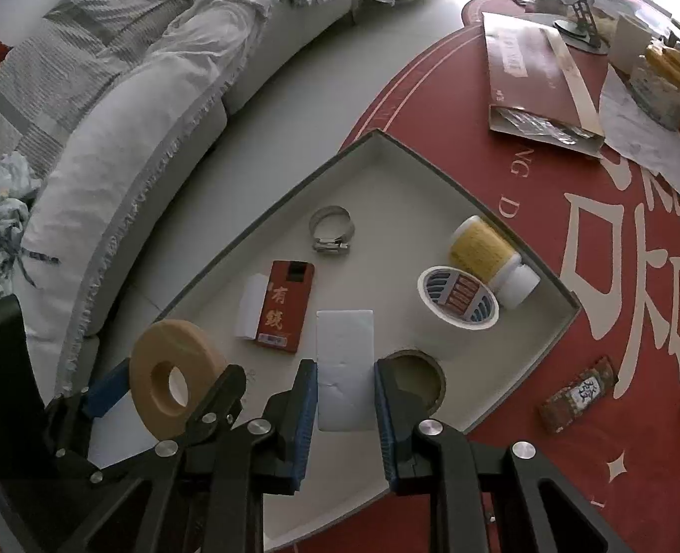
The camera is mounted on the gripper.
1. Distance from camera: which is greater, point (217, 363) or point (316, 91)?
point (316, 91)
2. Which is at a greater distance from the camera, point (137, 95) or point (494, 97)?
point (137, 95)
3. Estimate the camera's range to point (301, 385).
~9.9 cm
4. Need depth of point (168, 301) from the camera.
~83.2 cm
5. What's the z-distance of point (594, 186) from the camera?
~20.1 cm
